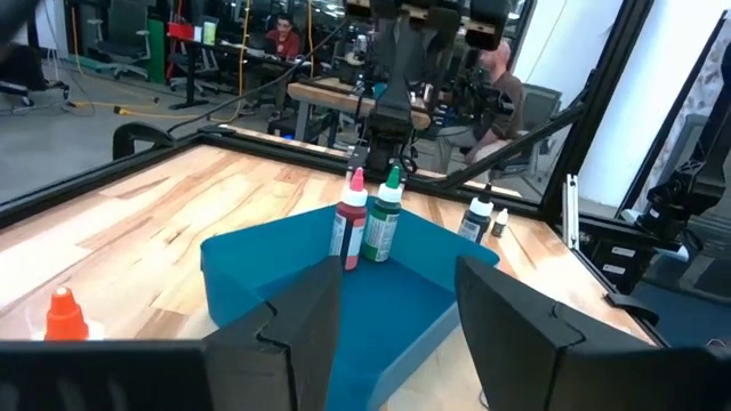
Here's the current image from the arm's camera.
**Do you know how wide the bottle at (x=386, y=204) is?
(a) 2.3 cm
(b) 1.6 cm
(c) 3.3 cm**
(c) 3.3 cm

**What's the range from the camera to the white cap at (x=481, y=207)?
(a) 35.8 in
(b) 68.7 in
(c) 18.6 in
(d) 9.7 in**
(c) 18.6 in

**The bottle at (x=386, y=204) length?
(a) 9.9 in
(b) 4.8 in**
(b) 4.8 in

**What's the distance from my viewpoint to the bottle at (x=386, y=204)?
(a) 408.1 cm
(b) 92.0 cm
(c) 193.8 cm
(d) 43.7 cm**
(d) 43.7 cm

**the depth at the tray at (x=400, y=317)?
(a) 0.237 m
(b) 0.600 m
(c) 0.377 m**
(c) 0.377 m

